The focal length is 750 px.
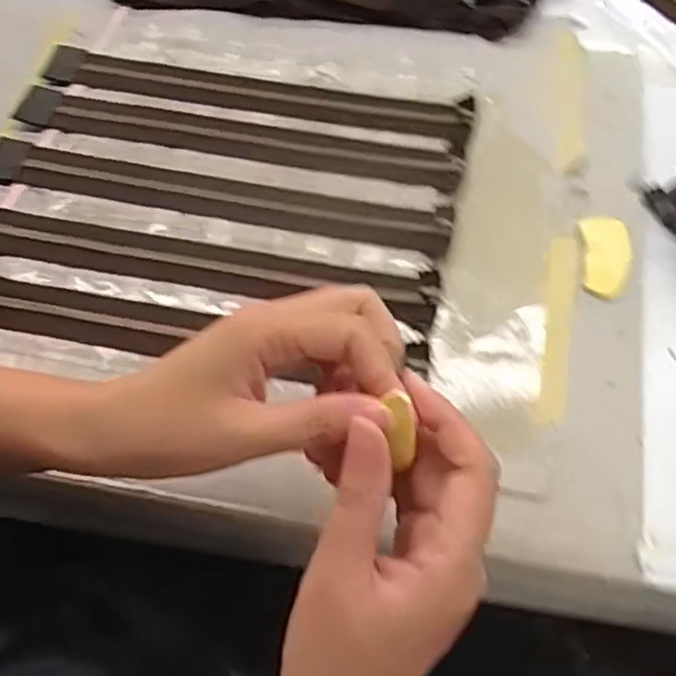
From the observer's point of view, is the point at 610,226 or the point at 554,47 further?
the point at 554,47

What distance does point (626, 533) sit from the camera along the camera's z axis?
0.388m

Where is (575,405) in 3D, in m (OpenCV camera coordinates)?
(0.130, 0.035, 0.416)

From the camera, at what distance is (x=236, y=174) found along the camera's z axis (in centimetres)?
49.9

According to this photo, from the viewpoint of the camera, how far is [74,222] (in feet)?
1.584

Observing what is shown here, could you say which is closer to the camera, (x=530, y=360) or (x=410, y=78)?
(x=530, y=360)

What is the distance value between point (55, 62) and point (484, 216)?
33.2 centimetres

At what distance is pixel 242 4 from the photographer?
0.554 m

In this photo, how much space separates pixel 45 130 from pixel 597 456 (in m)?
0.413

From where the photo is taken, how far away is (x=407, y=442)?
0.302 meters

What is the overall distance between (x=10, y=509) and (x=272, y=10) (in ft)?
1.340

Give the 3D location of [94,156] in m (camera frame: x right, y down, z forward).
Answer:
(-0.168, -0.126, 0.508)

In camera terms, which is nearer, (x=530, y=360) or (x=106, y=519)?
(x=530, y=360)

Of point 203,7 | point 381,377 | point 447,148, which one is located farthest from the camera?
point 203,7

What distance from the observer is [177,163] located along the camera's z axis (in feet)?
1.646

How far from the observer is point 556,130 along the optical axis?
497 millimetres

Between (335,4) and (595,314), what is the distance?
0.308 meters

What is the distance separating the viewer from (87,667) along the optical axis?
1.419ft

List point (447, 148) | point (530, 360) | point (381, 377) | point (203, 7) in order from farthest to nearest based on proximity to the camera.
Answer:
point (203, 7), point (447, 148), point (530, 360), point (381, 377)

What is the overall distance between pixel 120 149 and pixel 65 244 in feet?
0.266

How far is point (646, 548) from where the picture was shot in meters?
0.381

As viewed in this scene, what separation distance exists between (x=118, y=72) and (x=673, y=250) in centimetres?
40.3

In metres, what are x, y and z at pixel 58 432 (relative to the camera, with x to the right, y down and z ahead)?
(-0.112, 0.036, 0.315)
